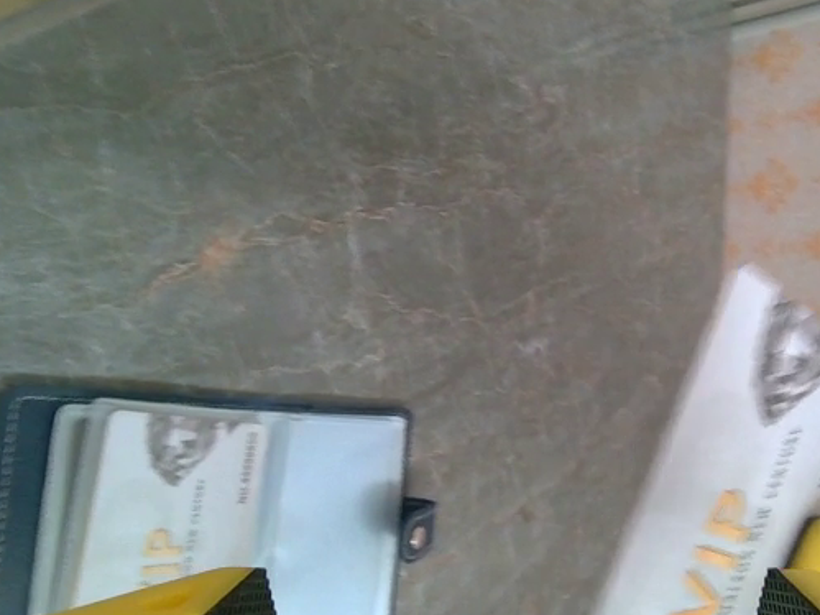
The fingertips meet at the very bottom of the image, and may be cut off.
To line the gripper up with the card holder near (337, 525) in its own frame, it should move 0.072 metres to the left and 0.104 metres down.
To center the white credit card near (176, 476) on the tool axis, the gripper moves 0.109 metres to the left and 0.052 metres down.
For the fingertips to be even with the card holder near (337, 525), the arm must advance 0.137 metres.
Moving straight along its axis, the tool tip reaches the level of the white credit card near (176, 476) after 0.099 metres.
